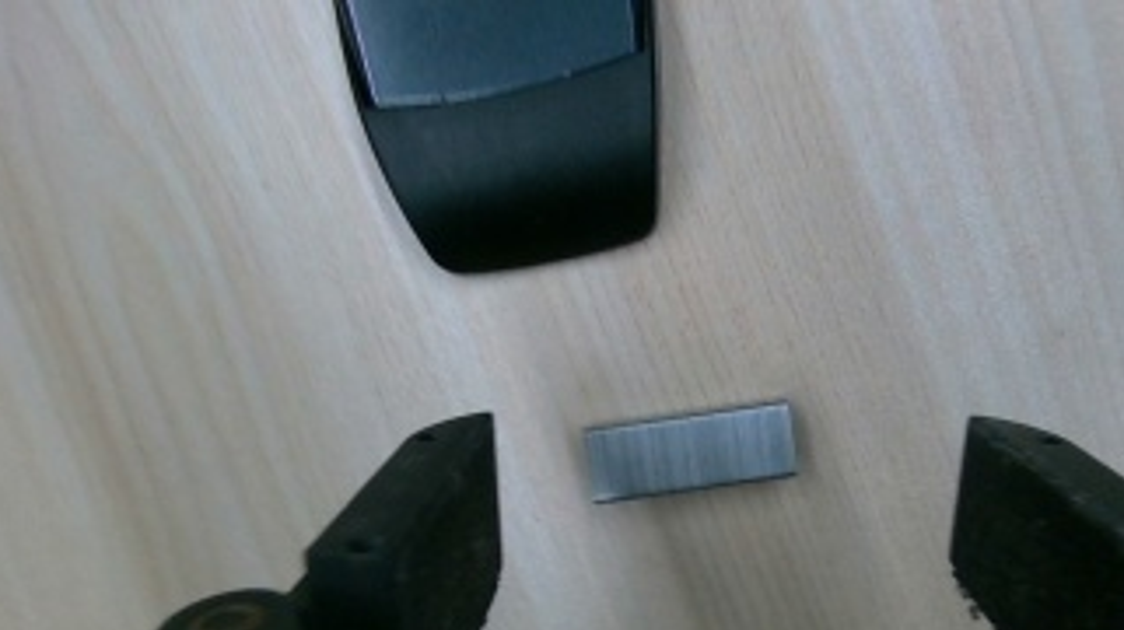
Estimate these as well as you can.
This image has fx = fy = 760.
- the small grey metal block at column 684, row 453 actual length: 3.4 centimeters
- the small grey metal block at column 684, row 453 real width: 1.2 centimeters
